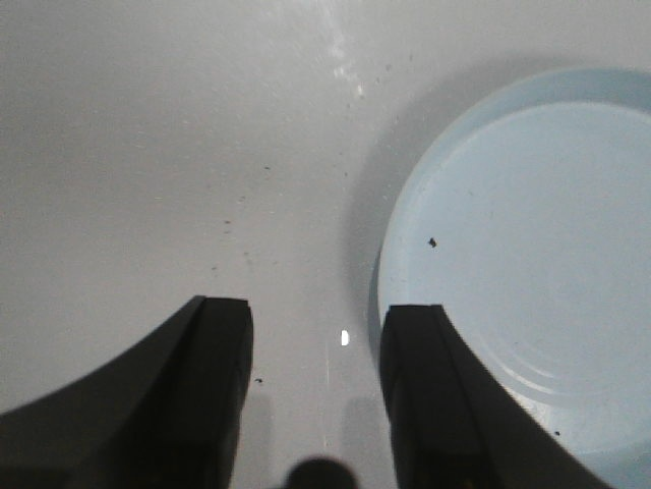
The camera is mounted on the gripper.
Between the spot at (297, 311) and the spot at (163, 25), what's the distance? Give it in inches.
5.6 in
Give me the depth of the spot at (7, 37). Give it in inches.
8.9 in
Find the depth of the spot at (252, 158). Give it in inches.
8.9 in
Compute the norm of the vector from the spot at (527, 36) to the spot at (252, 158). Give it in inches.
5.4 in
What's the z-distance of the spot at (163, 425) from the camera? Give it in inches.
2.9 in
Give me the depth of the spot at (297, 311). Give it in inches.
8.8 in
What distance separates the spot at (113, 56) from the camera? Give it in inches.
8.9 in
